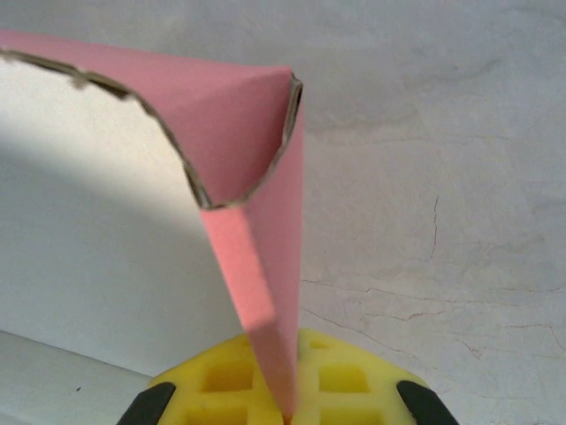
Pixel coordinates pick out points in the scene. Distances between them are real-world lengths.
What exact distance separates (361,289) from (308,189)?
77mm

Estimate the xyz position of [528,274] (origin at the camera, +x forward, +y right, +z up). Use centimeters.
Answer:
(25.9, 18.7, -4.6)

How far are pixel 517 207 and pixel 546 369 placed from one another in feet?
0.389

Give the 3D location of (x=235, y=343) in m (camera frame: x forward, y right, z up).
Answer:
(0.078, -0.010, -0.029)

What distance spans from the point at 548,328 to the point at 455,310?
7.6cm

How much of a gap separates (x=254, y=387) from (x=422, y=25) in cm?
31.0

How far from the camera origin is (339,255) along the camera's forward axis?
236 millimetres

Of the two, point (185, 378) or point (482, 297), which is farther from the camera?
point (482, 297)

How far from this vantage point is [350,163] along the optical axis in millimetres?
249

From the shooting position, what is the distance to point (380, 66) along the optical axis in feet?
0.877

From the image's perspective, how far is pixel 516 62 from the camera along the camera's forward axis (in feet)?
0.954

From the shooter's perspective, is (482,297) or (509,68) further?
(509,68)

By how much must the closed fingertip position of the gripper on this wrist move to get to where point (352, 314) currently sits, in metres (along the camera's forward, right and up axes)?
(0.138, 0.047, -0.032)

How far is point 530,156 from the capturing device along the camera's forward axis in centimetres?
27.7

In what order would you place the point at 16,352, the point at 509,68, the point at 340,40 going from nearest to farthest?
the point at 16,352 < the point at 340,40 < the point at 509,68

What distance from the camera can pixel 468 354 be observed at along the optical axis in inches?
9.44

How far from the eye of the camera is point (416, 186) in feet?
0.836

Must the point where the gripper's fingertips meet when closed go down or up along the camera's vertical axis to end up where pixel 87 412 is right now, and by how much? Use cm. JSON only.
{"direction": "down", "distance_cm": 7.8}

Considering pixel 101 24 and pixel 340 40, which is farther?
pixel 340 40

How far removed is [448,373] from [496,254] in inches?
3.68

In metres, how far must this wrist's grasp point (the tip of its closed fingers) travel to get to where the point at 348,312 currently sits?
0.148

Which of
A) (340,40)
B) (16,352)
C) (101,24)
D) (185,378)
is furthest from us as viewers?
(340,40)

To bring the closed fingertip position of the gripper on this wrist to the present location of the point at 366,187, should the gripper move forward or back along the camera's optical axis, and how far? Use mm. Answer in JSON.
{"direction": "forward", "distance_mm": 155}

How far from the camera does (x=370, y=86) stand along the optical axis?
0.862ft

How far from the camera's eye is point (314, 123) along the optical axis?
9.82 inches

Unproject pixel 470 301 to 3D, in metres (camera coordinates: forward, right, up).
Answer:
(0.247, 0.138, -0.063)

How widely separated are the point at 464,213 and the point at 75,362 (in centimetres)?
27.6
